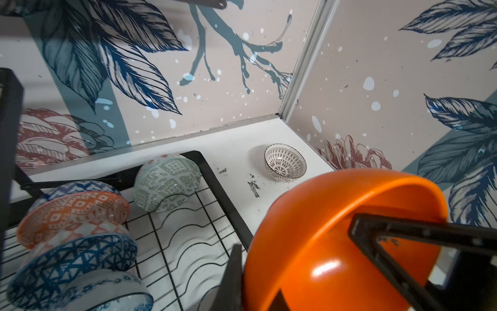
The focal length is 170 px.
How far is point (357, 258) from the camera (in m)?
0.12
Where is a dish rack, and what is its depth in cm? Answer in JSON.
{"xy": [187, 239], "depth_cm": 32.2}
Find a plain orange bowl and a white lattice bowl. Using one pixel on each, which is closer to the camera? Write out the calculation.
Plain orange bowl: at (337, 285), depth ~ 12.0 cm
White lattice bowl: at (285, 162), depth ~ 50.6 cm
Depths: 12.0 < 50.6
Closer: plain orange bowl
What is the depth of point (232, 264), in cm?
7.6
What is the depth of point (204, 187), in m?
0.39
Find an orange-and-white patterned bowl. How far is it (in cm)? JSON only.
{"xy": [83, 206], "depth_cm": 23.1}
